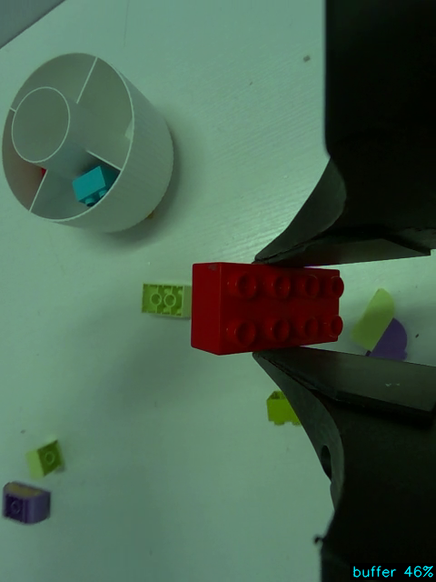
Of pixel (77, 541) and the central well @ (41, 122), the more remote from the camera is pixel (77, 541).
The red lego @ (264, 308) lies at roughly thirteen centimetres from the camera.
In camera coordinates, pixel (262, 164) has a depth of thirty-five centimetres.
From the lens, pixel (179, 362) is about thirty-seven centimetres away.
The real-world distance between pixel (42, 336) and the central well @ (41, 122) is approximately twenty-five centimetres.
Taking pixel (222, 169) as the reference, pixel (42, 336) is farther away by eight centimetres.
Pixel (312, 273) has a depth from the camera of fourteen centimetres.
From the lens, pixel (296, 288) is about fourteen centimetres away.
